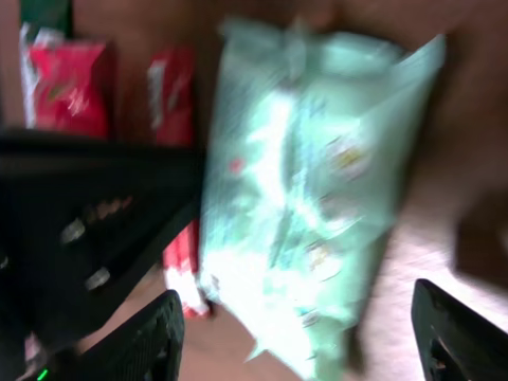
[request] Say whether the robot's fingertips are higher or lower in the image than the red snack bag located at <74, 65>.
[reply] lower
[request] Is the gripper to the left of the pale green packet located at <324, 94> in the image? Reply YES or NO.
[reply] YES
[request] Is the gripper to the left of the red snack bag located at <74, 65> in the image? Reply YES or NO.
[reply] NO
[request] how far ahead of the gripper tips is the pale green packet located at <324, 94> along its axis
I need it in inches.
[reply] 1.2
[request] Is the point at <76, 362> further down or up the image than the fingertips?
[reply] down
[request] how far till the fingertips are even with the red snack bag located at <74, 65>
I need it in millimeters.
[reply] 174
